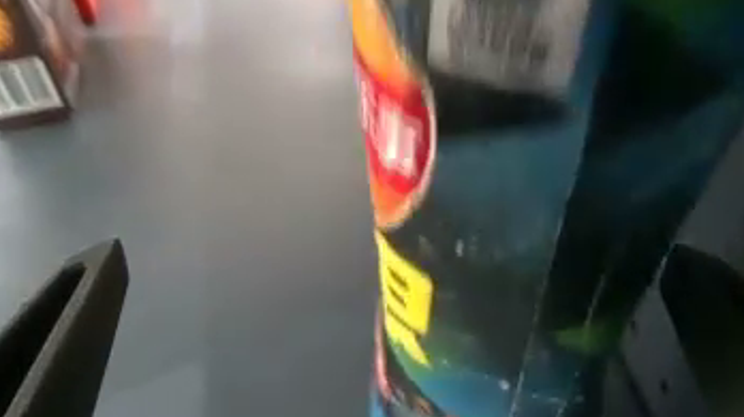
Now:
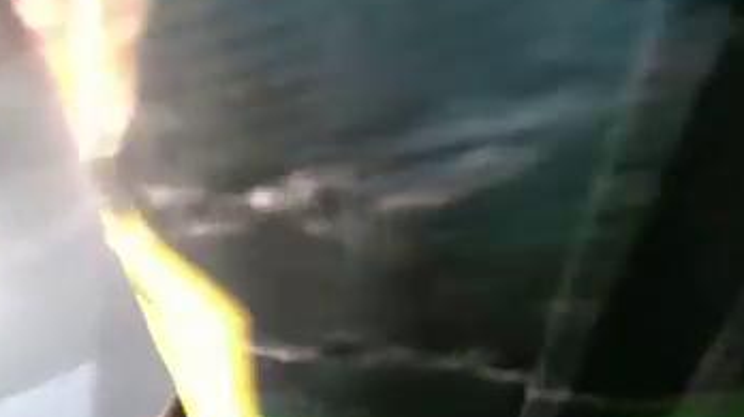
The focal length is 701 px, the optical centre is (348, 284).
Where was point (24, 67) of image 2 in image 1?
[119, 102]
